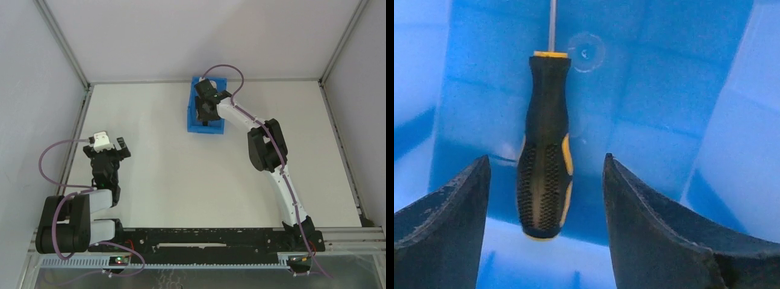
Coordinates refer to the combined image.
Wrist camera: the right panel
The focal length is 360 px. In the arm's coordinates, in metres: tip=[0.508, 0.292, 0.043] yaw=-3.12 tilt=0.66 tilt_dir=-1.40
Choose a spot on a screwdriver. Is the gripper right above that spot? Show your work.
Screwdriver: pixel (546, 149)
Spot straight below the gripper: (547, 160)
Error right in the image ≈ -0.001 m
Error up in the image ≈ 0.004 m
Image right, in the arm's axes = (cos(yaw), sin(yaw)) = (cos(-3.12), sin(-3.12)) = (-1.000, -0.022)
Image up, in the arm's axes = (-sin(yaw), cos(yaw)) = (0.022, -1.000)
Move = error right * image right + error up * image up = -0.001 * (-1.000, -0.022) + 0.004 * (0.022, -1.000) = (0.001, -0.004) m
Target = tip + move = (0.508, 0.292) + (0.001, -0.004) = (0.509, 0.288) m
Length of the move = sqrt(0.001^2 + (-0.004)^2) = 0.004 m
Lined up (within 0.02 m)? 0.004 < 0.02, so yes
